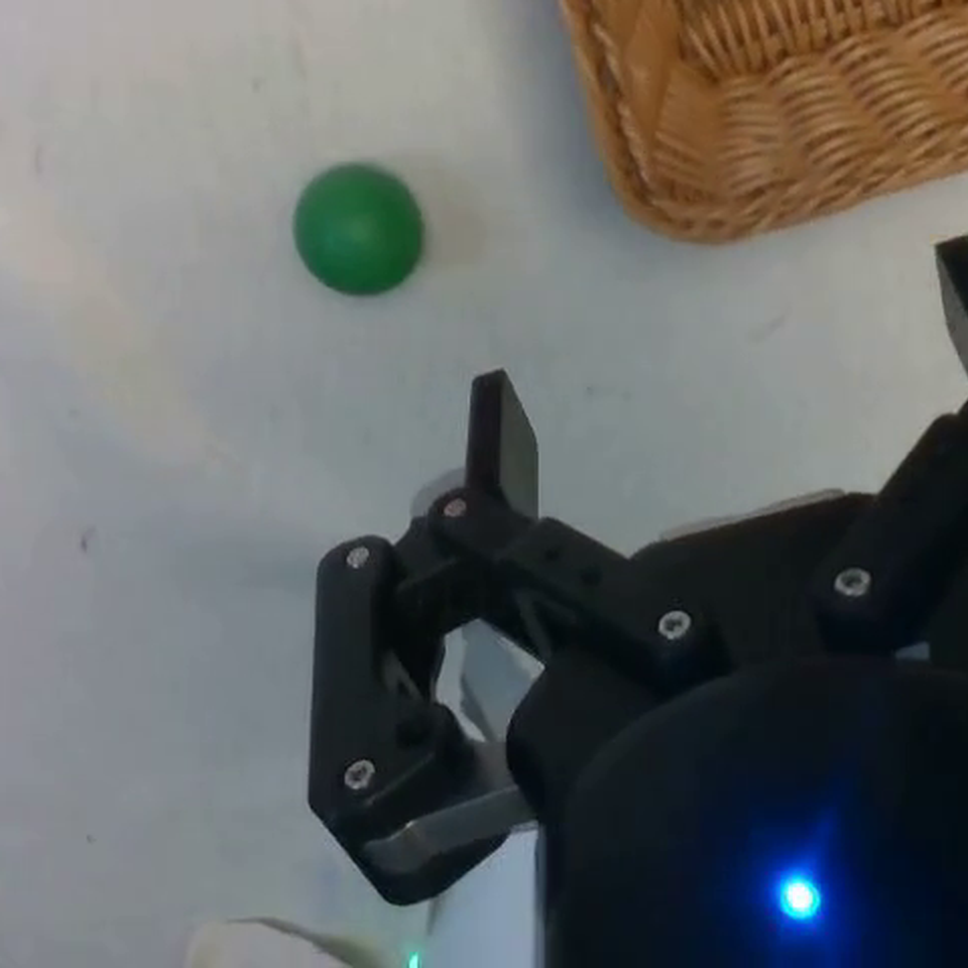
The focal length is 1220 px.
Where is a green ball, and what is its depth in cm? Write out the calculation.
Location: (357, 220)
Opposite edges: (358, 164), (358, 293)
Span in pixels = 293 − 164 = 129 px
Physical span ≈ 4.1 cm
Depth = focal length × physical span ÷ span in pixels = 1220 × 4.1 ÷ 129 = 38.8 cm
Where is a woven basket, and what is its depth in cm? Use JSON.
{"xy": [747, 115], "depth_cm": 38.9}
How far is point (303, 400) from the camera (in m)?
0.484
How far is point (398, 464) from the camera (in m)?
0.504
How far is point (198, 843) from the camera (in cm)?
65.5
